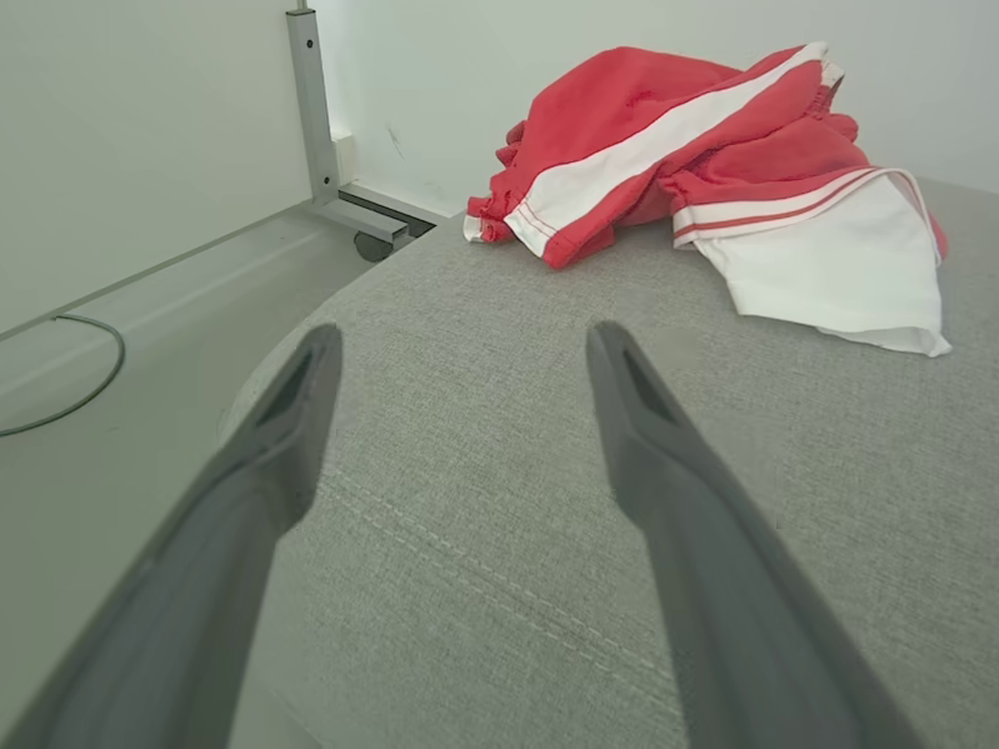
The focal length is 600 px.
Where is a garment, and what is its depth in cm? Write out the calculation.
Location: (703, 144)
Endpoints: (528, 117), (927, 213)
Span in pixels = sqrt((927 - 528)**2 + (213 - 117)**2) = 410 px
True span ~ 22.6 cm
Distance from the camera = focal length * true span / span in pixels = 600 * 22.6 / 410 = 33.1 cm
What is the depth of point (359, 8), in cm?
92.8
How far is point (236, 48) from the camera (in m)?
0.806
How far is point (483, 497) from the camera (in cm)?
24.2
